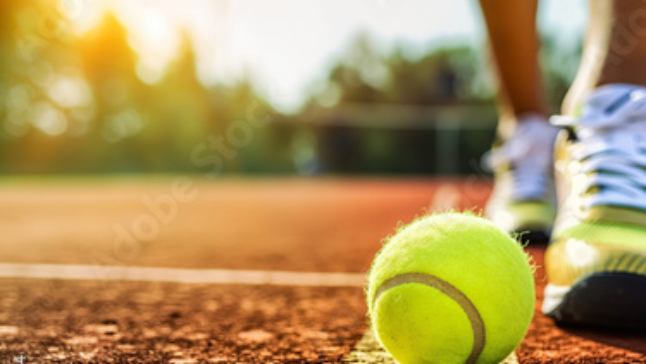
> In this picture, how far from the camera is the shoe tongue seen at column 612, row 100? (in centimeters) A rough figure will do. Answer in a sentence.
In this image, the depth of the shoe tongue seen at column 612, row 100 is roughly 66 centimetres.
